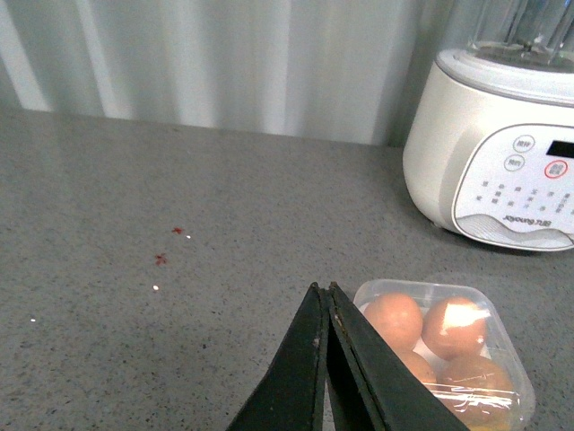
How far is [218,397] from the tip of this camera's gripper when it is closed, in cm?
18.1

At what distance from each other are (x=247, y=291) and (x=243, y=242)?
71 millimetres

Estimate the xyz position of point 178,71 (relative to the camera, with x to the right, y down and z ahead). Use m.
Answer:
(-0.173, -0.240, 0.572)

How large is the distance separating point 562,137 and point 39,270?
48.1 cm

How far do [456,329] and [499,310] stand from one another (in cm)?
12.6

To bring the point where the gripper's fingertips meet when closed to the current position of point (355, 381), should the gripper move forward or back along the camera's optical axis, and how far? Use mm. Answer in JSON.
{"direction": "back", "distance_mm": 35}

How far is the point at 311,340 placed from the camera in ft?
0.244

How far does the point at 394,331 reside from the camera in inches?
9.32

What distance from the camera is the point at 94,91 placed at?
61.8cm

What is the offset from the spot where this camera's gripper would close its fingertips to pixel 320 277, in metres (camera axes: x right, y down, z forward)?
(0.024, 0.034, 0.245)

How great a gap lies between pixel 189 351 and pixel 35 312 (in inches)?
5.42

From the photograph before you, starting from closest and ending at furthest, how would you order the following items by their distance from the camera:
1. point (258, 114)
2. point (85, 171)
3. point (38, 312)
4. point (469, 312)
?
point (469, 312)
point (38, 312)
point (85, 171)
point (258, 114)

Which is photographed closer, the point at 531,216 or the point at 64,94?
the point at 531,216

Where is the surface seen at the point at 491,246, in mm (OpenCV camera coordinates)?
(235, 29, 408)

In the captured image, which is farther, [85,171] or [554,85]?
[85,171]

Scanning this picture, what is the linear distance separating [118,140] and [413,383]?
0.624 m

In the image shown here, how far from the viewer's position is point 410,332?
239 millimetres

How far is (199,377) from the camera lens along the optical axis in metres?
0.255

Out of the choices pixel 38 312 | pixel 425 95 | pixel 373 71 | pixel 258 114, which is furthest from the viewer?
pixel 258 114

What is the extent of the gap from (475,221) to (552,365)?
14.1cm

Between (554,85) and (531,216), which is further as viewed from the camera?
(531,216)

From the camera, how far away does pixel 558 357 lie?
29.0 cm

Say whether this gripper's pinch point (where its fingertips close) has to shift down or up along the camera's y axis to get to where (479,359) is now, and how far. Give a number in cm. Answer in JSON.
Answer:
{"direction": "down", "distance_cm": 6.5}

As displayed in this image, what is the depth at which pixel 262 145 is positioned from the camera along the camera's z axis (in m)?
0.605

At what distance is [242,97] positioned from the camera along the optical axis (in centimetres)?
58.4

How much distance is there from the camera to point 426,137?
38.3 cm

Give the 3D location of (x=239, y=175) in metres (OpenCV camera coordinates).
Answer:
(-0.066, -0.064, 0.509)
